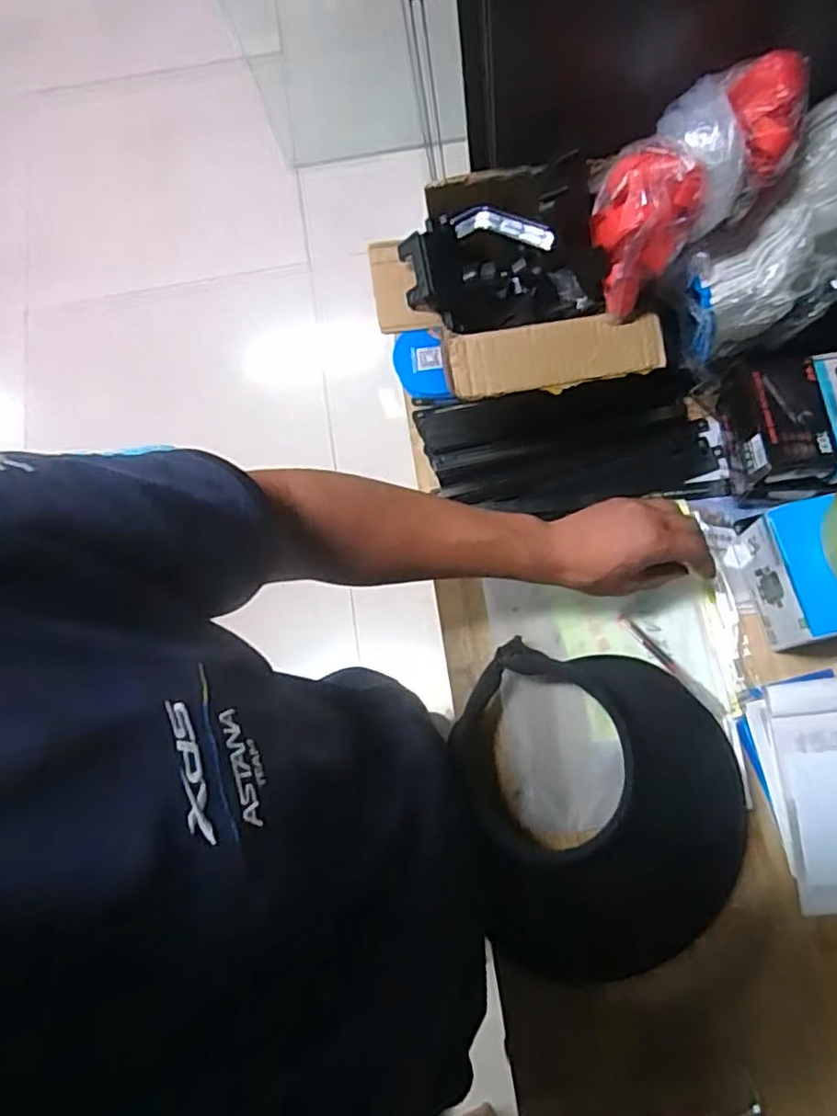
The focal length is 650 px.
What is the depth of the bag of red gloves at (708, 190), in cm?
51.6
